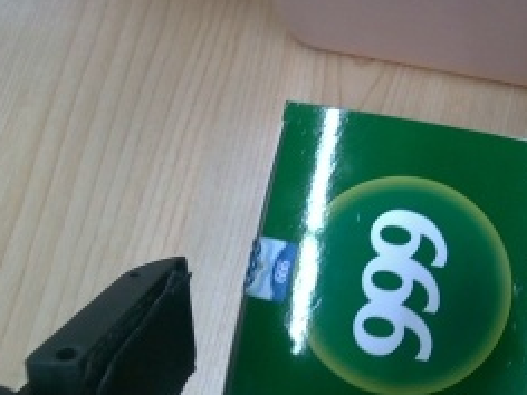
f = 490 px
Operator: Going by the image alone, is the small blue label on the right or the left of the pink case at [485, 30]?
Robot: left
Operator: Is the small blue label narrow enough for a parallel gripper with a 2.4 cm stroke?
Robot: Yes
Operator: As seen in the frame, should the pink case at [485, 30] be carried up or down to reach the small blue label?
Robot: down
